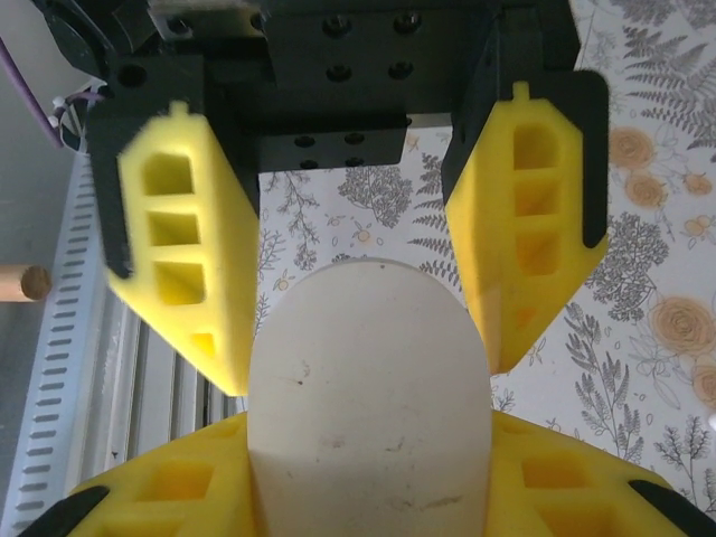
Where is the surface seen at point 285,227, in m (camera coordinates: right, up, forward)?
(-0.060, 0.032, 0.349)

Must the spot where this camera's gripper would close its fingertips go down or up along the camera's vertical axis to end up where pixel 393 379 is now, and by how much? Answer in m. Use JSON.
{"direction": "up", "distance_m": 0.018}

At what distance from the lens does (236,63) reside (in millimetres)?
109

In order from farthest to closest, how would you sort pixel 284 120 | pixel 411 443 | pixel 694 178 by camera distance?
1. pixel 694 178
2. pixel 284 120
3. pixel 411 443

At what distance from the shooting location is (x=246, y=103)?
0.118 metres

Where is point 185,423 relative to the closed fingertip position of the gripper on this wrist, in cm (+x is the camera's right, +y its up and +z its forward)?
(-12.1, -7.0, 20.2)

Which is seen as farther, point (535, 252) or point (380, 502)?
point (535, 252)

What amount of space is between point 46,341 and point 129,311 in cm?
6.7

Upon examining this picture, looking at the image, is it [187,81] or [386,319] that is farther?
[187,81]

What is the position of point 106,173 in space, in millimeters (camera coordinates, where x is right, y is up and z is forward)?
(-54, 20, 93)

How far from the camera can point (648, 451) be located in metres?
0.264

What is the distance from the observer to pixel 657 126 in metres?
0.353

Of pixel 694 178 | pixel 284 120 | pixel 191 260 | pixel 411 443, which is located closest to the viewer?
pixel 411 443

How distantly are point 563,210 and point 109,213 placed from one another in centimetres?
9.9

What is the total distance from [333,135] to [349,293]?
0.262 ft

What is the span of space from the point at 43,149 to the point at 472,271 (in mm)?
460

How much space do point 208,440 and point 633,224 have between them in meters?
0.343

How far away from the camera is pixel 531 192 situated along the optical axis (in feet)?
0.322

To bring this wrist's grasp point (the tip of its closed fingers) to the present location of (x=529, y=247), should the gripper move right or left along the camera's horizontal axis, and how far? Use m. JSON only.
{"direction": "right", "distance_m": 0.038}

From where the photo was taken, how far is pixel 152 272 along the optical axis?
94 mm

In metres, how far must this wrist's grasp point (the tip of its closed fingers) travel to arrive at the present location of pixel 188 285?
0.052

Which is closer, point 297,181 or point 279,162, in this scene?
point 279,162

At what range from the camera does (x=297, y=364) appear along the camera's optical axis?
0.069 meters

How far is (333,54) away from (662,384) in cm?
29.3

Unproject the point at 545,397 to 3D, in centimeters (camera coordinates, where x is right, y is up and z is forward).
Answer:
(11.9, -8.4, 28.2)

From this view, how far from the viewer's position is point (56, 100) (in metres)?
0.412

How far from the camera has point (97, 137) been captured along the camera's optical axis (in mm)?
92
